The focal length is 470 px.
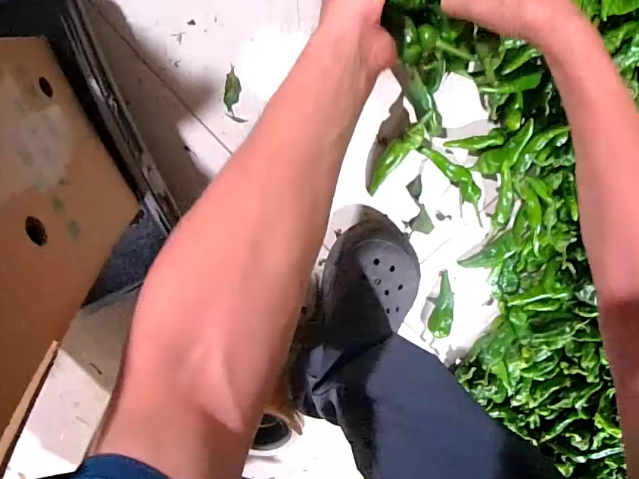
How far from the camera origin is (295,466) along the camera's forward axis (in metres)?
0.689

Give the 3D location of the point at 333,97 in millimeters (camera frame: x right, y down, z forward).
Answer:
(9, -95, 302)

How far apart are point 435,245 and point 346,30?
0.312 m

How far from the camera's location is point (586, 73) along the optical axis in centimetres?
25.6

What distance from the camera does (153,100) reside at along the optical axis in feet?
1.484

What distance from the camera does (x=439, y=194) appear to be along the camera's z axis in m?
0.527

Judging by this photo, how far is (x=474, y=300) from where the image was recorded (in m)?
0.588

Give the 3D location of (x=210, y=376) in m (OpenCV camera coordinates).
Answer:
(-0.057, 0.070, 0.227)

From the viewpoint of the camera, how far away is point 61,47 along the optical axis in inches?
13.14

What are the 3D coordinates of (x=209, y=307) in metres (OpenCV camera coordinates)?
(-0.058, 0.036, 0.239)

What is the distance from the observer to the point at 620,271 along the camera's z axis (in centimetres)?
25.2

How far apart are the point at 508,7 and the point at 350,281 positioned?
0.328m

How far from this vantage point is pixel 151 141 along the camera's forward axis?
476mm

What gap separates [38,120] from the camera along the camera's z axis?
0.901ft
